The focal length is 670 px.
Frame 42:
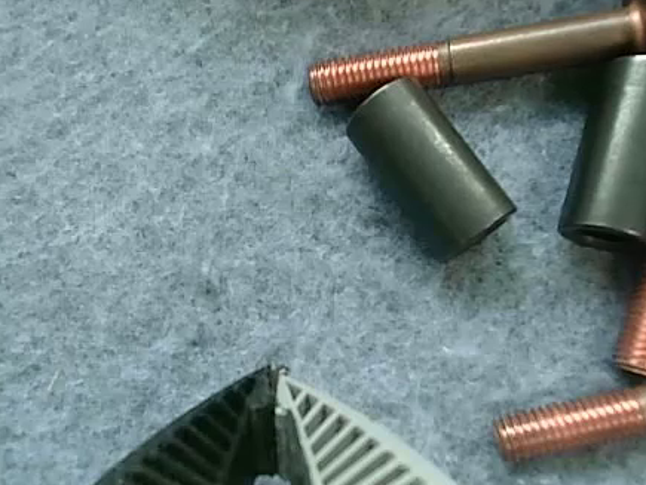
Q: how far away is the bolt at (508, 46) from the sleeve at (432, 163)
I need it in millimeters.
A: About 30 millimetres.
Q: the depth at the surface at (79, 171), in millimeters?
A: About 153 millimetres.
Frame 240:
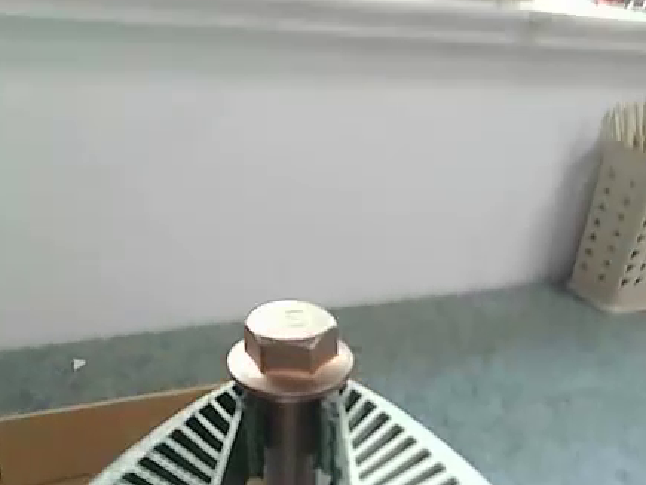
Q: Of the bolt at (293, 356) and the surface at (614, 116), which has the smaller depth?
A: The bolt at (293, 356).
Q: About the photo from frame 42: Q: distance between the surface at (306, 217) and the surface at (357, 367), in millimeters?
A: About 34 millimetres.
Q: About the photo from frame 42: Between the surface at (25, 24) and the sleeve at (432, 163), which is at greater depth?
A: The surface at (25, 24).
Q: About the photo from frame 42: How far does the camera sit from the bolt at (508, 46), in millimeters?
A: About 137 millimetres.
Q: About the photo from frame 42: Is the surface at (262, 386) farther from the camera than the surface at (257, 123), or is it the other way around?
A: The surface at (257, 123).
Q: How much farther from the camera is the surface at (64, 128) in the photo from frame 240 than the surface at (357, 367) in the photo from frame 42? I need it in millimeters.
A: 314 millimetres.
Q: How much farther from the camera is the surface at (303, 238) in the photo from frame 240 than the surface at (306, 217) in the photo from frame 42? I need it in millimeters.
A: 421 millimetres.
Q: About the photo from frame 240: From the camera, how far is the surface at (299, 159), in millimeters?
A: About 532 millimetres.
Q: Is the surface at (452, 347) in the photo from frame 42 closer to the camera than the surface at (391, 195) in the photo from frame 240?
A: Yes.
